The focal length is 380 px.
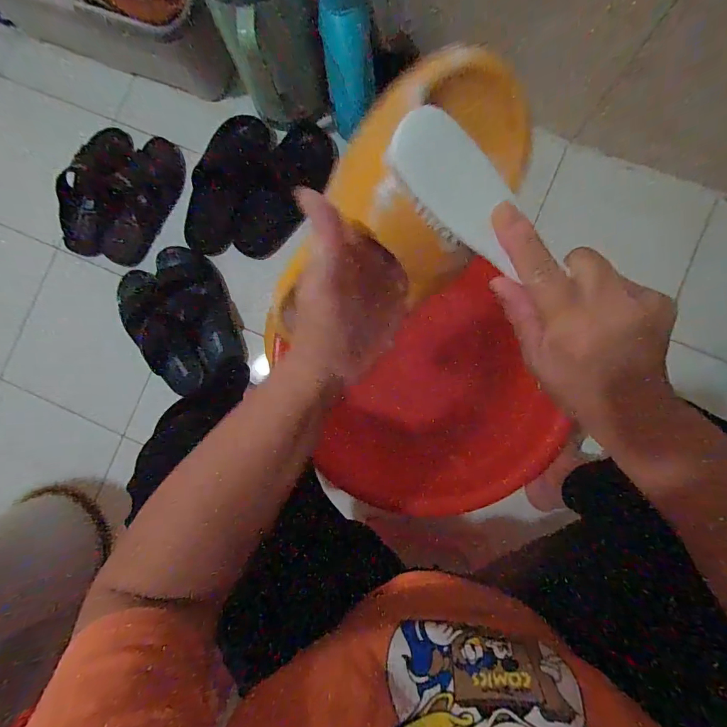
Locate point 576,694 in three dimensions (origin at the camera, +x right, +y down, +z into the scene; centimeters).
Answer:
(13.7, 21.2, 24.7)

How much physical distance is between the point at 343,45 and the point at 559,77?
34.2 cm

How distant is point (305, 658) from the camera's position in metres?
0.267

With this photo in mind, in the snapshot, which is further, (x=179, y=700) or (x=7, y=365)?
(x=7, y=365)

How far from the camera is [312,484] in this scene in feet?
1.067

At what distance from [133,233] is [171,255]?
12.6 centimetres

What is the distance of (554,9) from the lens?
21.96 inches

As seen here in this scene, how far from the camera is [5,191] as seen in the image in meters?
0.943

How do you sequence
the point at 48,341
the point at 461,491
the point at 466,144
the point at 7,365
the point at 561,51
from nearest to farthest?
the point at 466,144 < the point at 461,491 < the point at 561,51 < the point at 7,365 < the point at 48,341

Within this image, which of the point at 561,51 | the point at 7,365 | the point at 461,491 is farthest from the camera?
the point at 7,365

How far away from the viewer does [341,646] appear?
0.922 ft

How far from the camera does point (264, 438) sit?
0.303 m

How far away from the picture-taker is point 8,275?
76.4 centimetres

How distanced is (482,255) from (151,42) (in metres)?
0.927

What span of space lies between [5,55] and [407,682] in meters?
1.398

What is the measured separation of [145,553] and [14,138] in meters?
1.195

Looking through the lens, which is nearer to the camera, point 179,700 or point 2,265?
point 179,700

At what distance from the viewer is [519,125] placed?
9.14 inches

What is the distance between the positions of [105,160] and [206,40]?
0.312 m

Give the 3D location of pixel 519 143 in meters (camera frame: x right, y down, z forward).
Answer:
(0.096, -0.135, 0.236)

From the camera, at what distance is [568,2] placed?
0.543 m

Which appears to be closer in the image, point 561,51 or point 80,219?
point 561,51

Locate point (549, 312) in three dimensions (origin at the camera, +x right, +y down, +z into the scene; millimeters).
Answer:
(105, -29, 218)
